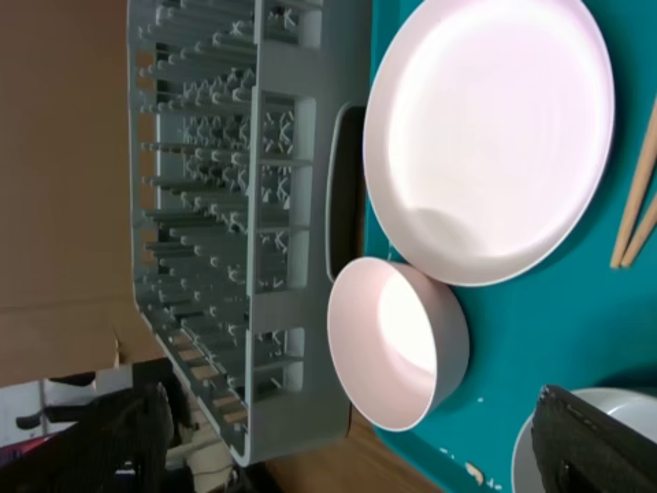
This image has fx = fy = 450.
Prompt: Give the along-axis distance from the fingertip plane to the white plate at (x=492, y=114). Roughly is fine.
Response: Around 21 centimetres forward.

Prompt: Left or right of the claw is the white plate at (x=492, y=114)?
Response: Right, no doubt.

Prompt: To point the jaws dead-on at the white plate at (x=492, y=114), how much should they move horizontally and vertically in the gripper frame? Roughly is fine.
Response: Go 9 centimetres right and 3 centimetres up.

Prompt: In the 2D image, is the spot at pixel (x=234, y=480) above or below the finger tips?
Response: In the 2D image, the spot at pixel (x=234, y=480) is below the finger tips.

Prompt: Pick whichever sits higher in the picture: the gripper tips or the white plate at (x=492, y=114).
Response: The white plate at (x=492, y=114) is higher in the picture.

